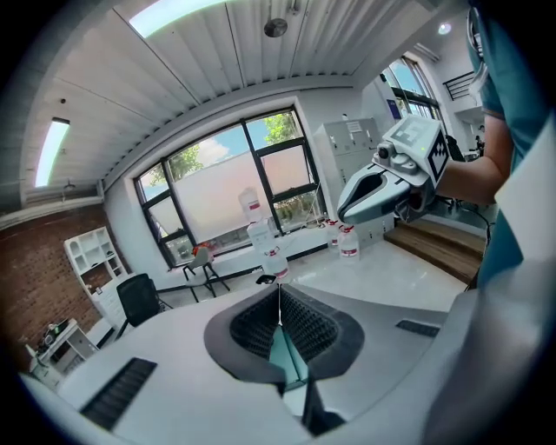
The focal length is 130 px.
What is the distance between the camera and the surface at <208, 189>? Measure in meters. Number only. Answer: 2.397
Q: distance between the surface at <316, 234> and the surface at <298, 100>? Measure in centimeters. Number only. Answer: 249.2
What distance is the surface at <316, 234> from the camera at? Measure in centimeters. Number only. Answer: 239.1
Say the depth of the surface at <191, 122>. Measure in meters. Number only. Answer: 1.699
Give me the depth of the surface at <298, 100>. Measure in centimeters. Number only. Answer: 184.2
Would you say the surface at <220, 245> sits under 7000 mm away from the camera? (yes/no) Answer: yes
